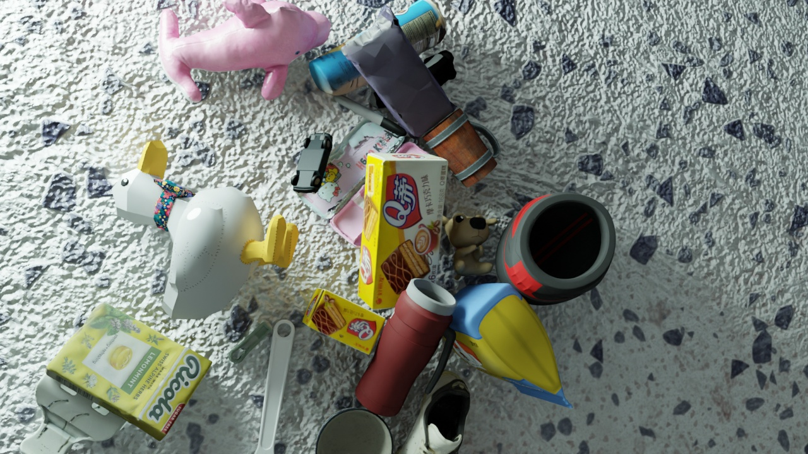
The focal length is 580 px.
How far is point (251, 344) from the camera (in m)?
0.86
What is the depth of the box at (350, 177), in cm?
94.2
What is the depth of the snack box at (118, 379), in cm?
79.5
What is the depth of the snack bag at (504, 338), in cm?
90.3
